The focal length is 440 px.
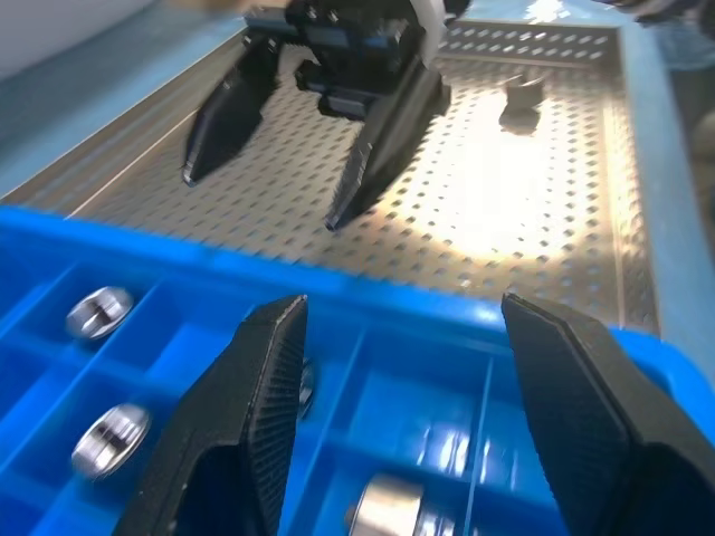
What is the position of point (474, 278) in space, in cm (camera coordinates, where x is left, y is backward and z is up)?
(-7.1, -26.5, -0.3)

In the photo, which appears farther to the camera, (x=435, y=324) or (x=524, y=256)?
(x=524, y=256)

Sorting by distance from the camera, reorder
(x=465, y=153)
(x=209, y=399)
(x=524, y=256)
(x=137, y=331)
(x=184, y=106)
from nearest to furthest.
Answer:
(x=209, y=399) → (x=137, y=331) → (x=524, y=256) → (x=465, y=153) → (x=184, y=106)

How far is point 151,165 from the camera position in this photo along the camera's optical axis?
39.2 cm

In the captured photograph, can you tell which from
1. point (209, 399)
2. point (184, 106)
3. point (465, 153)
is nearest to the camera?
point (209, 399)

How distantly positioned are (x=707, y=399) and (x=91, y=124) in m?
0.542

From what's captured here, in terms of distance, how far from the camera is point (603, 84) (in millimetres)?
426

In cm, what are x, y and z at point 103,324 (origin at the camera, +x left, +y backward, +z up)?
(13.3, -22.7, -2.7)

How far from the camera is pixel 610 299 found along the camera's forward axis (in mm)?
244

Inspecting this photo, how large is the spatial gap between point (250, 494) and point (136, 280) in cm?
19.8

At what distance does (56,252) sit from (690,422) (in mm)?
281

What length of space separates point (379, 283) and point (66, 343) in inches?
6.74

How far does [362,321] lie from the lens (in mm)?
194

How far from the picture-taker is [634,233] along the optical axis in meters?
0.268

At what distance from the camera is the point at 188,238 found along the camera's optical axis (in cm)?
31.7

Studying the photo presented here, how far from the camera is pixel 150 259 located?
217 mm

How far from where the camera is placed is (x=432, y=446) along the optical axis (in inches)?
7.32

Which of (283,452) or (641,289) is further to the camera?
(641,289)

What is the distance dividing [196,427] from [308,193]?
0.293 metres

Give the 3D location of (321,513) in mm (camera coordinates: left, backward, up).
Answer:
(14, -169, -93)

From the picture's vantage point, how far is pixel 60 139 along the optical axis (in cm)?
43.6

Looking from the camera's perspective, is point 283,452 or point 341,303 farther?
point 341,303

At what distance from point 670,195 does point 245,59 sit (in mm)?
294
